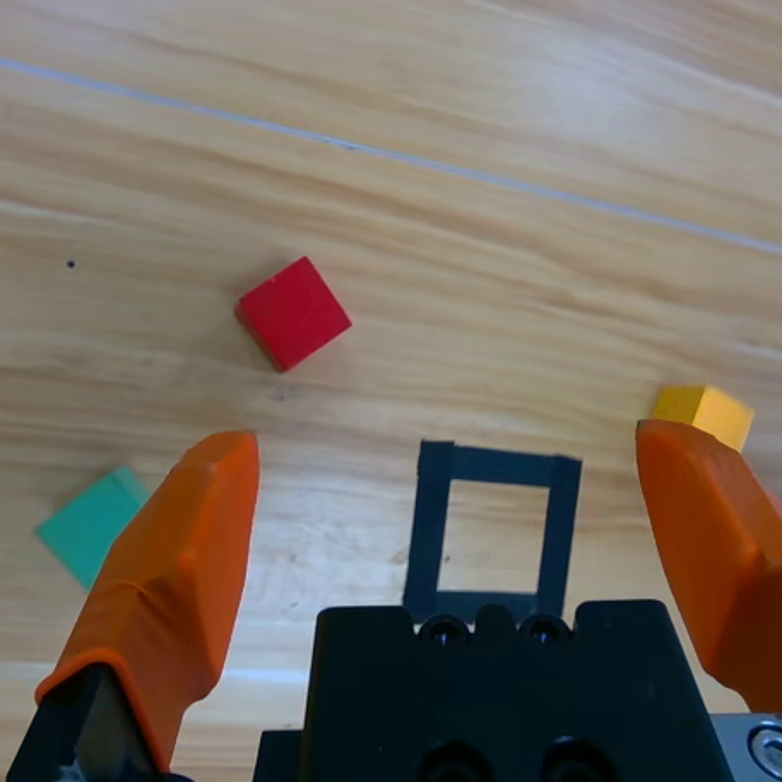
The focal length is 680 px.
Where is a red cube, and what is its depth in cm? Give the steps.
Position in the image: (293, 312)
Edges: (255, 340), (330, 289)
Span in the image = √((330 - 255)² + (340 - 289)²) = 91 px
Actual span ≈ 4.3 cm
Distance from the camera = focal length × actual span / span in the image = 680 × 4.3 / 91 = 32.1 cm
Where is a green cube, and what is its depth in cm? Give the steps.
Position in the image: (96, 522)
Edges: (60, 560), (143, 486)
Span in the image = √((143 - 60)² + (560 - 486)²) = 111 px
Actual span ≈ 4.6 cm
Distance from the camera = focal length × actual span / span in the image = 680 × 4.6 / 111 = 28.2 cm
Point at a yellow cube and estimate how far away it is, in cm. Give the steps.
Position in the image: (702, 409)
Edges: (657, 393), (748, 428)
Span in the image = √((748 - 657)² + (428 - 393)²) = 97 px
Actual span ≈ 5.6 cm
Distance from the camera = focal length × actual span / span in the image = 680 × 5.6 / 97 = 39.3 cm
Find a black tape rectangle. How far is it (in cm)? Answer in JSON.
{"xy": [495, 462], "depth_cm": 38.9}
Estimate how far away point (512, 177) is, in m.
0.391
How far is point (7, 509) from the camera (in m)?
0.318
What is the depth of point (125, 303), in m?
0.333
